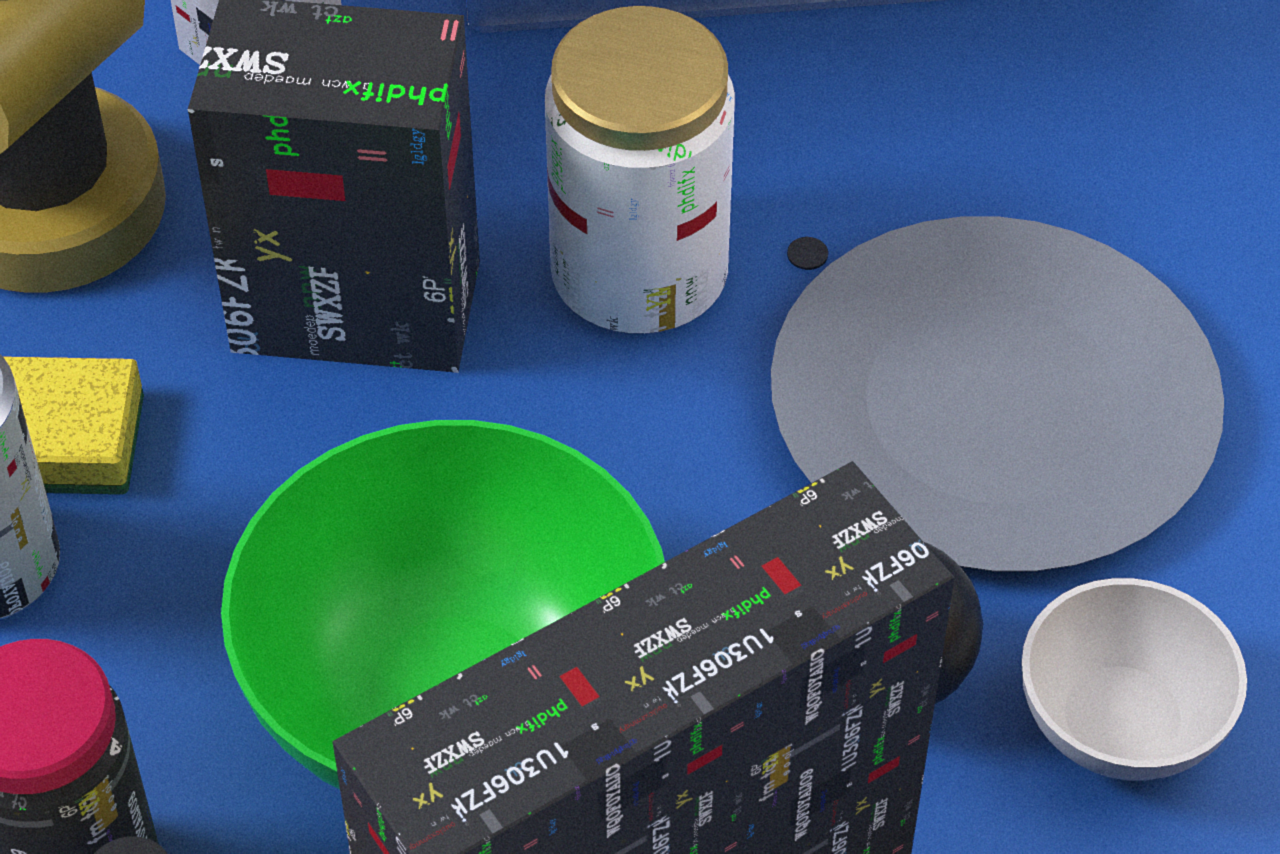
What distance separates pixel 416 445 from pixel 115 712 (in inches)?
7.88

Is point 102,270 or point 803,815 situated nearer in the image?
point 803,815

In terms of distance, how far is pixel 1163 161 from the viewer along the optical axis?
54.60 inches

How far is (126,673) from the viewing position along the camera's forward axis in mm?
1208

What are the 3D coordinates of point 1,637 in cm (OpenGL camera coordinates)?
(-27.1, -8.9, -121.9)

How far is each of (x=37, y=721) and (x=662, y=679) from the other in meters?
0.275

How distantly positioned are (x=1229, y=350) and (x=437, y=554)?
0.378 m

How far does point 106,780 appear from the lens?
105.0cm

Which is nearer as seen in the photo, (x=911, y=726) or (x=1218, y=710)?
(x=911, y=726)

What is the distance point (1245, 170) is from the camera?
1.383 m

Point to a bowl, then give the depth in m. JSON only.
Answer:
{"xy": [1132, 678], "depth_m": 1.202}

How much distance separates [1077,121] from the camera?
1.403 m

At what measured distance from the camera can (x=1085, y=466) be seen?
4.166 ft

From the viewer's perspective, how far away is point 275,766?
1.181m

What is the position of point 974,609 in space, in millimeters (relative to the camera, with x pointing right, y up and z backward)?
(135, -74, -1163)

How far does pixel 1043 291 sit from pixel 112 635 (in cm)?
45.0

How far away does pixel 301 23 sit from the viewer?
1.215 metres

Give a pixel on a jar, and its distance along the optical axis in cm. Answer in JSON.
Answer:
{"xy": [639, 168], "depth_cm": 122.6}

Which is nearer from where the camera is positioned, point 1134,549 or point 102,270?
point 1134,549
